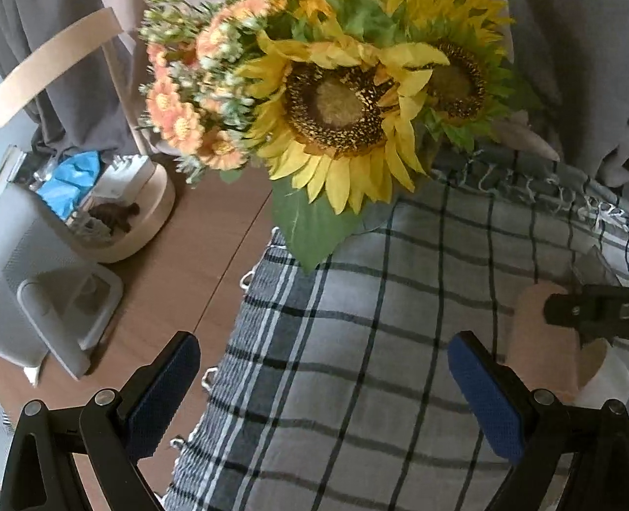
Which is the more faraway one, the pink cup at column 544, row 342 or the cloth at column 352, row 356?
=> the cloth
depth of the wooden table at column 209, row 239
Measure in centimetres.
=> 36.4 centimetres
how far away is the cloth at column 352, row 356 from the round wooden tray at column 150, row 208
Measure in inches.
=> 12.3 inches
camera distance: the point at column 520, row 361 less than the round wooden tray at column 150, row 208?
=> yes
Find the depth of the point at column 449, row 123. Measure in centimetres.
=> 12.4 centimetres
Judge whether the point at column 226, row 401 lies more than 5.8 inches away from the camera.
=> yes
